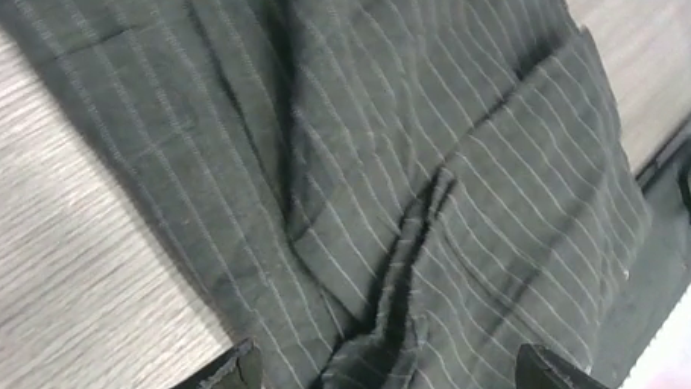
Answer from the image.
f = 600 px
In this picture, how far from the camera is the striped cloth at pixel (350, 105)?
Approximately 244 millimeters.
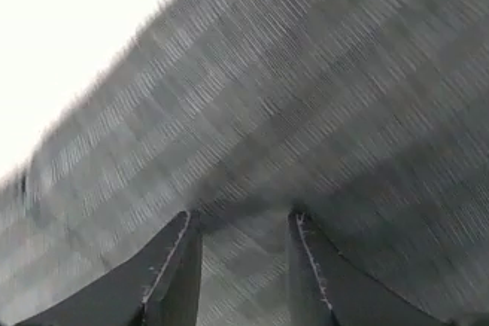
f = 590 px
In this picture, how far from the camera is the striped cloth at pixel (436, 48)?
Approximately 126 millimeters.
